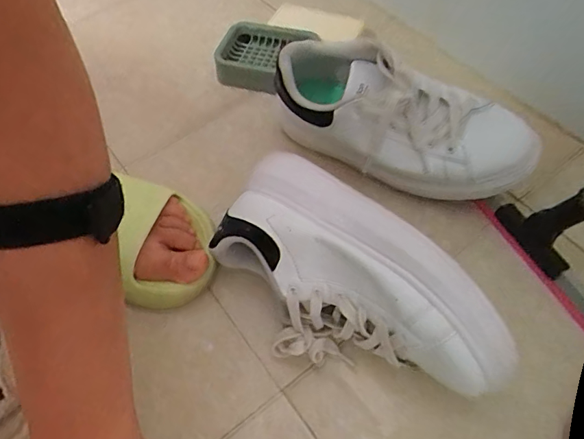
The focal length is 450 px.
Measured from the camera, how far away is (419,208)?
472 mm

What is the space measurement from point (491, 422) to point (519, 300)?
0.11m

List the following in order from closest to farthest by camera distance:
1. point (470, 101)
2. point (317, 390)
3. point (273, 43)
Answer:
point (317, 390) → point (470, 101) → point (273, 43)

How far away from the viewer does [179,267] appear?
0.40 m

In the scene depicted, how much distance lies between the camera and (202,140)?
1.745ft

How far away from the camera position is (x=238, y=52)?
1.887ft

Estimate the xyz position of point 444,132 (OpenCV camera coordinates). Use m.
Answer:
(0.140, -0.080, 0.415)

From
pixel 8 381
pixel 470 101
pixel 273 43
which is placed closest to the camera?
pixel 8 381

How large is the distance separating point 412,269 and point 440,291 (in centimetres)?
2.4

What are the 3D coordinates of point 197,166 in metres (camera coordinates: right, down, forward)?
(-0.106, -0.060, 0.506)

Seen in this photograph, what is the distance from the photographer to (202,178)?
19.59 inches

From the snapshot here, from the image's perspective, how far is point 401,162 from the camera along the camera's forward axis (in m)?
0.43

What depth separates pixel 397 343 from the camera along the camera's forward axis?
1.116 feet

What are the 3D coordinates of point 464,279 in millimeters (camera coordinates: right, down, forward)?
(118, 41, 308)

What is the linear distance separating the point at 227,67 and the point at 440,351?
41.6cm

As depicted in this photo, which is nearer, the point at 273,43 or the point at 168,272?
the point at 168,272

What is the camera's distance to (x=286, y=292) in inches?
14.19

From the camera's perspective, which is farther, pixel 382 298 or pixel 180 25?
pixel 180 25

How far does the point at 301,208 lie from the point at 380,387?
16.1 centimetres

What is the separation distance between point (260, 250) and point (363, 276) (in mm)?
86

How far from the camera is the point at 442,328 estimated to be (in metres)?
0.31

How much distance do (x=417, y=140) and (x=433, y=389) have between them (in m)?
0.22
